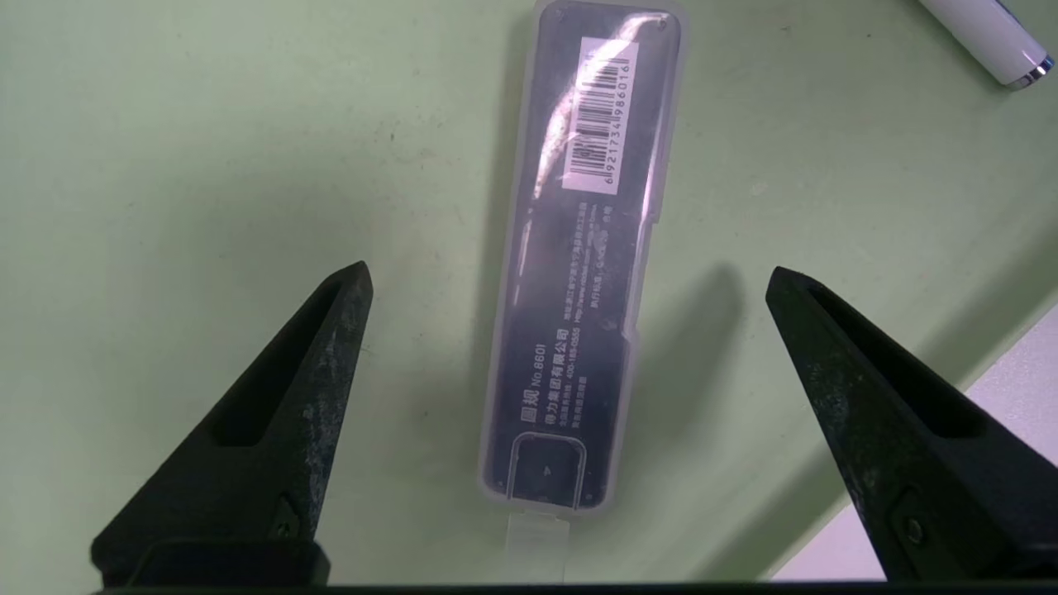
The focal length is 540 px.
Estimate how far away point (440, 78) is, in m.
0.138
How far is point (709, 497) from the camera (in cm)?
15.0
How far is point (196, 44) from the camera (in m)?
0.140
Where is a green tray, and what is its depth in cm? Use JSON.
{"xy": [165, 165], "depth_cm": 14.5}
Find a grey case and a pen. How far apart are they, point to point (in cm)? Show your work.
Grey case: at (579, 264), depth ≈ 12.8 cm
Pen: at (992, 38), depth ≈ 12.2 cm
Offset across the image ≈ 10.9 cm
Depth offset = 12.8 - 12.2 = 0.6 cm
Distance = √(offset across the image² + depth offset²) = √(10.9² + 0.6²) = 10.9 cm
